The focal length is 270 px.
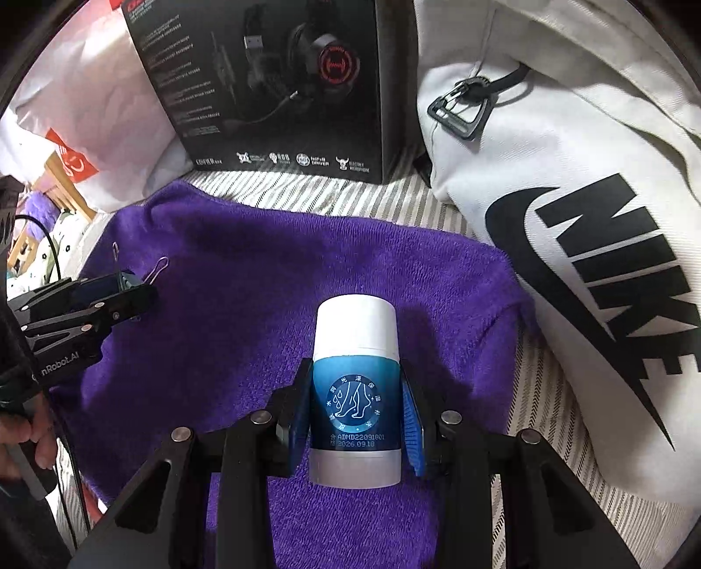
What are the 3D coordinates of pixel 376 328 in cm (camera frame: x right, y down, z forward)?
(0.8, 1.2, 10.4)

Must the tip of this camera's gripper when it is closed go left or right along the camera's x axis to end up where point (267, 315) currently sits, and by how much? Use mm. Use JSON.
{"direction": "left", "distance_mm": 52}

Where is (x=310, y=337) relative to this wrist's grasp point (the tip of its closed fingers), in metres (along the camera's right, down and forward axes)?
(-0.025, -0.015, 0.012)

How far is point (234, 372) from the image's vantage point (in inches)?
5.37

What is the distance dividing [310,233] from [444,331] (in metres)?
0.09

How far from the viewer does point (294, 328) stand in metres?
0.14

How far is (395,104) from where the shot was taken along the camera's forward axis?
150 mm

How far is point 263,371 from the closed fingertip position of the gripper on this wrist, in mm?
51

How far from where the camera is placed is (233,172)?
23.0cm

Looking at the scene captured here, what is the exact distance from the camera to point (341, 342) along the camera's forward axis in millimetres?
101

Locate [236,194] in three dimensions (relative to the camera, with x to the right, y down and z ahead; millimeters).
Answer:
(-108, -94, 215)

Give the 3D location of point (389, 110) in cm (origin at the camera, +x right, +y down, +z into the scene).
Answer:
(2.3, -12.6, 14.9)

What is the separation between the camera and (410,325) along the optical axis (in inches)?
5.32

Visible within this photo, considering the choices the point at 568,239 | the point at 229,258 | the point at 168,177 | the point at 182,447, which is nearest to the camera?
the point at 182,447

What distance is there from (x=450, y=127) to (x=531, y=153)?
0.05m

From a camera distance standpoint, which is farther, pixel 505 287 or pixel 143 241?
pixel 143 241

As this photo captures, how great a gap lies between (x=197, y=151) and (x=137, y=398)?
0.23 metres

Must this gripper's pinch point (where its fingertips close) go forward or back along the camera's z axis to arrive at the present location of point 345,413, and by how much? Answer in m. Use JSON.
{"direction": "back", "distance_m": 0.041}

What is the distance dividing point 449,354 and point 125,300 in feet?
0.64

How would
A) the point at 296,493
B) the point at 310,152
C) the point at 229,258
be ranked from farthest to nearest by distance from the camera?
the point at 310,152 → the point at 229,258 → the point at 296,493

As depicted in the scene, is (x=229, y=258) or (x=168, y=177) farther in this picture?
(x=168, y=177)

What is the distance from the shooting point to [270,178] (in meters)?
0.22

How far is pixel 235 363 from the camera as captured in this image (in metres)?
0.14

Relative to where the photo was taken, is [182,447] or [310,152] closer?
[182,447]

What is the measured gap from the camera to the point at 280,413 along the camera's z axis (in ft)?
0.25

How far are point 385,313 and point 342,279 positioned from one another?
46mm

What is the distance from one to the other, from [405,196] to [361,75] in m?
0.10
